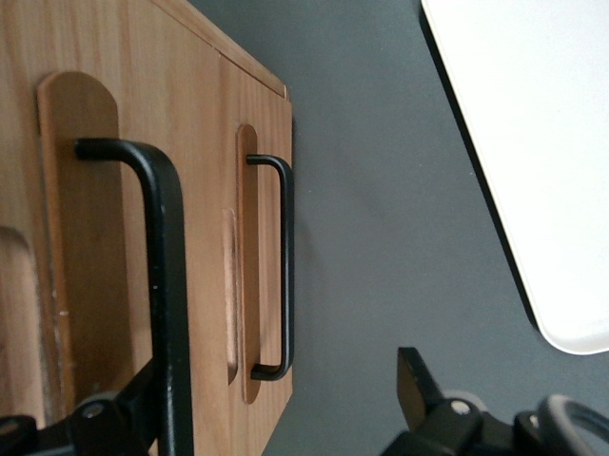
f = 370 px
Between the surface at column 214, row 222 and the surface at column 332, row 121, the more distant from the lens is the surface at column 332, row 121.
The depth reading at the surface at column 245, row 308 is 254 millimeters.
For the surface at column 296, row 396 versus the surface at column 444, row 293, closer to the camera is the surface at column 444, row 293.
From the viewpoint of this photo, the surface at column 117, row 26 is 142 millimeters away.
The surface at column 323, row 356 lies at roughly 413 millimeters from the camera.
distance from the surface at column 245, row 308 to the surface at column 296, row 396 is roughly 227 millimeters
